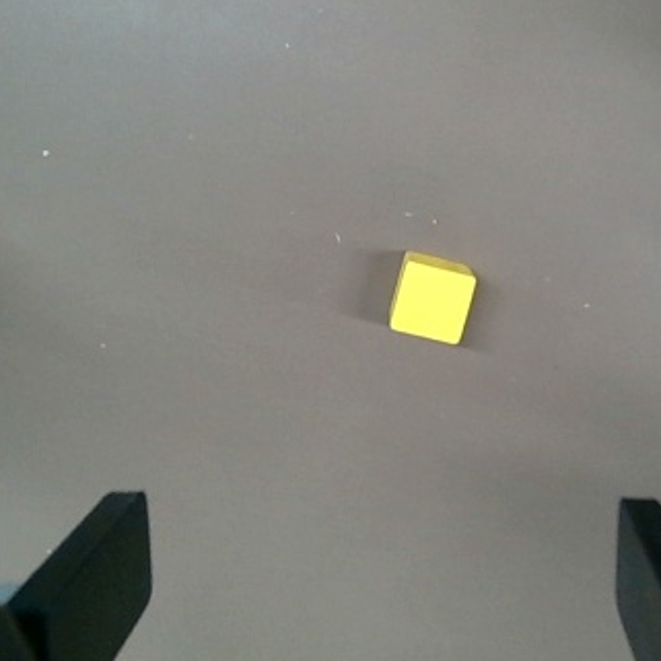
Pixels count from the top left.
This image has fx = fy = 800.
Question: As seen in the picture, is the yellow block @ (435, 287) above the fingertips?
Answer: Yes.

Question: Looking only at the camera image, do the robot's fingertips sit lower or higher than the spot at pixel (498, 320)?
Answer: The robot's fingertips are lower in the camera image.

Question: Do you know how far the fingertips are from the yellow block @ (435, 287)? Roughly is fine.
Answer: I'd put it at 0.38 m.

